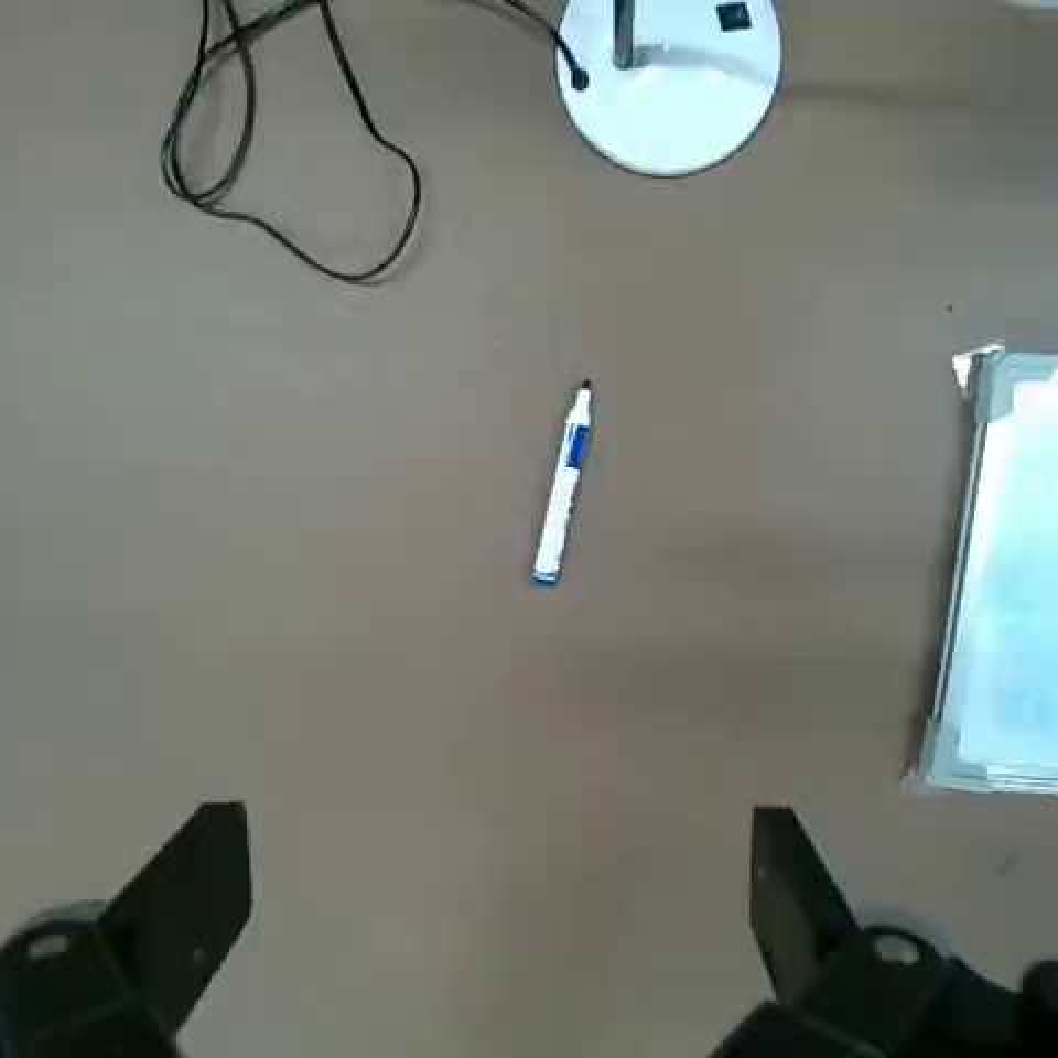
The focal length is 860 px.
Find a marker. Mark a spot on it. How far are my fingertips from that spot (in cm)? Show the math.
Where the fingertips would meet: pixel (505, 818), depth ≈ 15.6 cm
Marker: pixel (578, 419), depth ≈ 54.9 cm
Forward = object depth - fingertip depth = 54.9 - 15.6 = 39.3 cm
Right of the fingertips ≈ 2.6 cm
Down from the fingertips ≈ -12.8 cm
Straight-line distance = √(forward² + right² + down²) = √(39.3² + 2.6² + (-12.8)²) = 41.4 cm
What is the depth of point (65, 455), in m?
0.55
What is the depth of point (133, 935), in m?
0.11
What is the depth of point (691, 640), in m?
0.58
